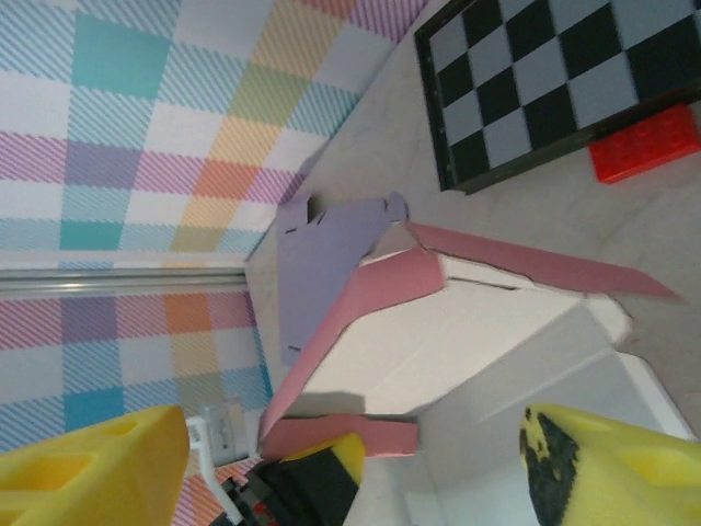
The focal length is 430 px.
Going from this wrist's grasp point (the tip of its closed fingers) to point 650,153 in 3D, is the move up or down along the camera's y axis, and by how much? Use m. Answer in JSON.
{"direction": "up", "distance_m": 0.113}

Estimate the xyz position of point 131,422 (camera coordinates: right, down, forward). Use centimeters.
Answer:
(-4.1, 3.0, 8.2)

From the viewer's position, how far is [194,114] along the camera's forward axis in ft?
1.82

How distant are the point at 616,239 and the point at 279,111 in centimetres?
44.1

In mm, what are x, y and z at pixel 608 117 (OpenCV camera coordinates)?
(188, -105, 306)

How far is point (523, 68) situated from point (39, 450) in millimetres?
400

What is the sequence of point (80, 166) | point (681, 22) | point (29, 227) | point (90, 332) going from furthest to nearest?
1. point (90, 332)
2. point (29, 227)
3. point (80, 166)
4. point (681, 22)

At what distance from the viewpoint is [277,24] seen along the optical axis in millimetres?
478

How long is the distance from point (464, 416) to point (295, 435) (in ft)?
0.40

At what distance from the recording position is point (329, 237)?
0.64 metres

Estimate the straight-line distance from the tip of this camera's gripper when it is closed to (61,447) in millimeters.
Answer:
54

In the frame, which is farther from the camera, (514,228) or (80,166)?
(80,166)

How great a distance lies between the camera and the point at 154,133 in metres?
0.56

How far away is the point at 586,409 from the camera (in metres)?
0.23

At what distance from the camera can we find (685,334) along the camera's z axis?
0.990 ft

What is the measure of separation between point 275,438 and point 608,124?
0.33 metres

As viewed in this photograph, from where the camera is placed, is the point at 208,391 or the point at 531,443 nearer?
the point at 531,443

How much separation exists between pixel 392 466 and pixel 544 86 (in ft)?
1.09

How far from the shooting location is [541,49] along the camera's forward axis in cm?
34.4

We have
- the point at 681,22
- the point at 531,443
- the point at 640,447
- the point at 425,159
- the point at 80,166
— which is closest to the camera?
the point at 640,447

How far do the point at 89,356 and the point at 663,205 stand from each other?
83.2 centimetres

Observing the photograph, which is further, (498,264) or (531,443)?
(498,264)

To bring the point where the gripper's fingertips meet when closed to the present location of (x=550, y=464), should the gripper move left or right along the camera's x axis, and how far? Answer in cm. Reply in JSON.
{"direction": "right", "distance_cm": 3.8}

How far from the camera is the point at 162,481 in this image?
86 mm

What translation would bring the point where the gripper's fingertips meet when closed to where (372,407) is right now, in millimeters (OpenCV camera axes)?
(19, 72, 231)

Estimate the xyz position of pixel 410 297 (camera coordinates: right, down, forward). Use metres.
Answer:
(0.024, 0.012, 0.157)

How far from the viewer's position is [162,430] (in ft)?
0.28
